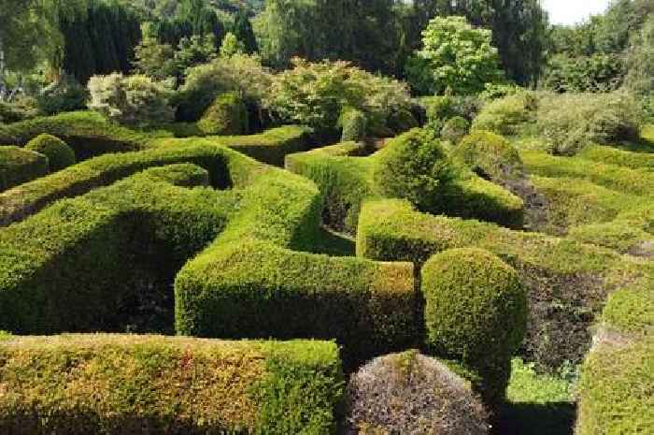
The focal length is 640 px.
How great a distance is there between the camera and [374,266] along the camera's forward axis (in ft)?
26.7

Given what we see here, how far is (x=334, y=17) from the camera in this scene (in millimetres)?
42719

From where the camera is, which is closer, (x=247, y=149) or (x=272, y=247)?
(x=272, y=247)

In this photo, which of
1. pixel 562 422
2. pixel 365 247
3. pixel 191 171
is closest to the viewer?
pixel 562 422

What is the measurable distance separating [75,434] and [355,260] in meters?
3.88

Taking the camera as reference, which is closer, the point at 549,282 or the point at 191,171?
the point at 549,282

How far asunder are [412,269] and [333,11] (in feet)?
123

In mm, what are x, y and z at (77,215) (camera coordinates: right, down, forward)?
(-3869, -29, 9852)

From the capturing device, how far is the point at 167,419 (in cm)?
586

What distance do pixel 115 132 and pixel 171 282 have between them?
11.1 meters

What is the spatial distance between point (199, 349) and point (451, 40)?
36.9m

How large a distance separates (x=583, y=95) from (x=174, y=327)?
58.1 ft

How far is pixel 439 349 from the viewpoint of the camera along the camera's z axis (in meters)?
7.75

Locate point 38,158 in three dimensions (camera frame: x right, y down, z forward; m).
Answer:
(-6.94, -1.42, 15.33)

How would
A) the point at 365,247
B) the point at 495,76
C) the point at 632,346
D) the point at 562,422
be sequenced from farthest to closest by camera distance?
1. the point at 495,76
2. the point at 365,247
3. the point at 562,422
4. the point at 632,346

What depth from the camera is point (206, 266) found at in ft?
26.5

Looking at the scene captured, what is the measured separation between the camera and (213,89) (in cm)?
2575

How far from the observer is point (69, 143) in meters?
20.3

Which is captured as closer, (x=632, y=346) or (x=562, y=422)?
(x=632, y=346)

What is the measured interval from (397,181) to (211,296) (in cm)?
566

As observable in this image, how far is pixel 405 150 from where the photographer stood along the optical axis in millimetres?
12305

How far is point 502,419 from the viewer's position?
27.2 feet

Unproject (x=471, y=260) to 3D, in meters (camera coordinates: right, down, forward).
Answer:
(1.76, 0.52, 7.75)
